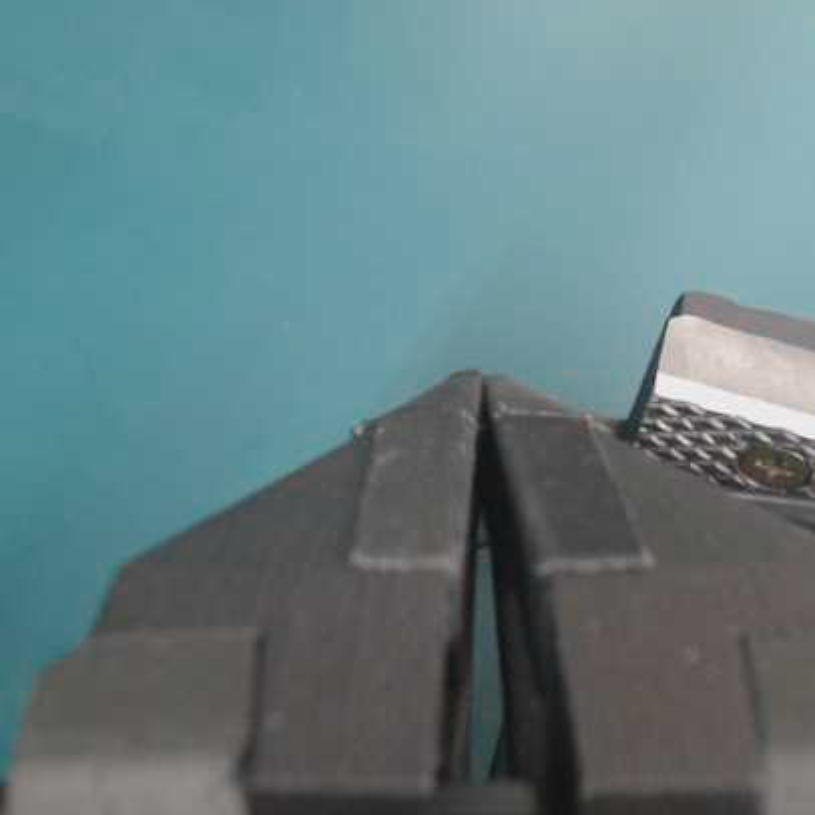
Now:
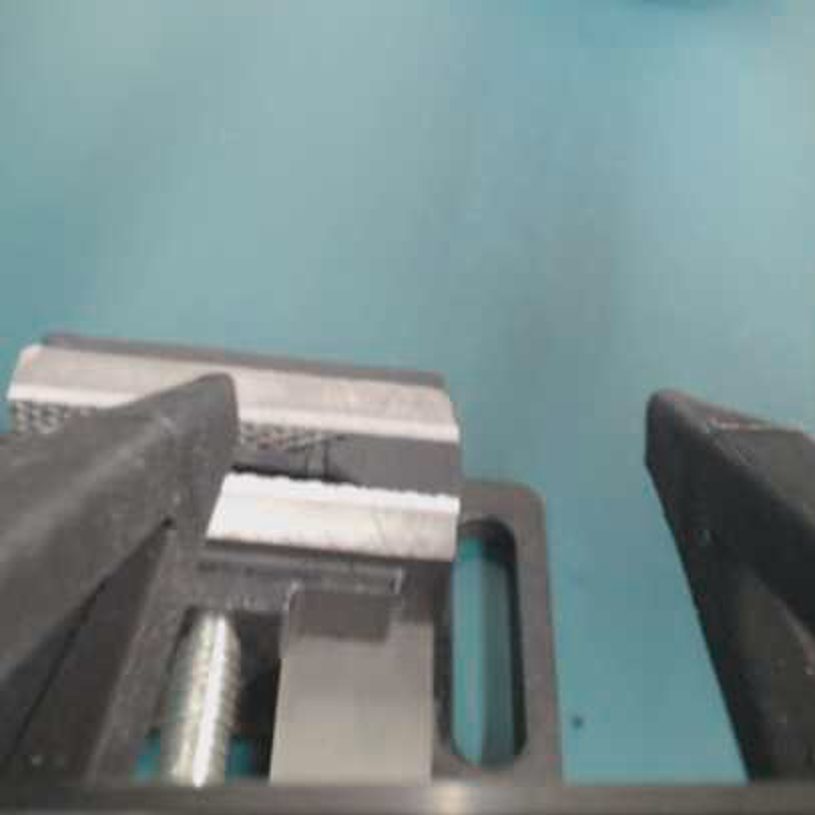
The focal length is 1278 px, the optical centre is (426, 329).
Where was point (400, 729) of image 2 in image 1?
out of view
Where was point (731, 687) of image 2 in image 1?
on the gripper
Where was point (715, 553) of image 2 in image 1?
on the gripper
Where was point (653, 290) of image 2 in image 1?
out of view
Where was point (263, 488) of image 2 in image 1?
out of view
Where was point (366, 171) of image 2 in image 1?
out of view
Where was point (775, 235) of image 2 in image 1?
out of view
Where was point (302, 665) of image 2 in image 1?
out of view
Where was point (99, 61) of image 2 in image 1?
out of view
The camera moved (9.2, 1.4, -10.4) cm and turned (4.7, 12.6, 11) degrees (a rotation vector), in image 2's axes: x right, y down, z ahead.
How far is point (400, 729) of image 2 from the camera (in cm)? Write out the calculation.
Same point in image 1: out of view, so can't triangulate
Depth by eye ≈ 26.4 cm
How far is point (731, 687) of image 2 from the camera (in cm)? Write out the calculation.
Same point in image 1: it moves with the camera, so can't triangulate
Depth by eye ≈ 13.5 cm
